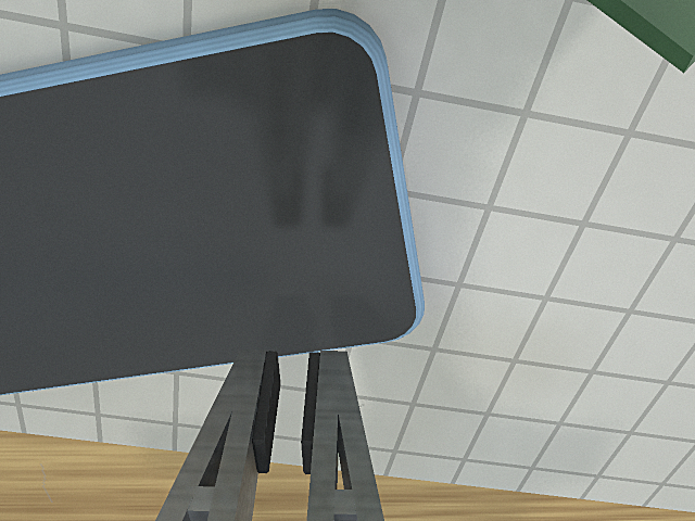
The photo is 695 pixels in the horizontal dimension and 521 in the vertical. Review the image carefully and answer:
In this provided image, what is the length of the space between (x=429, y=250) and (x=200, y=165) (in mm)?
51

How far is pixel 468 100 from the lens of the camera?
109mm

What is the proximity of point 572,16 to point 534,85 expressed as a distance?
12 millimetres

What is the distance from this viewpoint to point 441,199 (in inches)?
4.78

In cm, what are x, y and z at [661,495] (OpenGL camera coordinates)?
(9.7, -7.2, -18.3)

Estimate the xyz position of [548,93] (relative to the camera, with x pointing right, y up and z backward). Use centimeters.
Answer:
(3.7, 3.0, -10.8)

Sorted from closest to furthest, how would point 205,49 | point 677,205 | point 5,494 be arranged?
point 205,49
point 677,205
point 5,494

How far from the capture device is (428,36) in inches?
4.03

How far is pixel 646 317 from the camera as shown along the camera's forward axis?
14.0 centimetres

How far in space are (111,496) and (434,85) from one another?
0.524ft

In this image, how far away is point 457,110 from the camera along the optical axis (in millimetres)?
110

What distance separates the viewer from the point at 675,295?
5.36 inches

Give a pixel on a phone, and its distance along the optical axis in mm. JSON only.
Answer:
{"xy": [202, 204], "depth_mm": 113}

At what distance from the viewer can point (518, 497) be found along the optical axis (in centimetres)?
18.6

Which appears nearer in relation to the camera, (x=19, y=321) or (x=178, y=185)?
(x=178, y=185)

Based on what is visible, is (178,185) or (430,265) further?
(430,265)

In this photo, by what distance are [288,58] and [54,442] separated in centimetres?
13.5

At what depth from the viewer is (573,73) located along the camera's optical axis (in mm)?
106
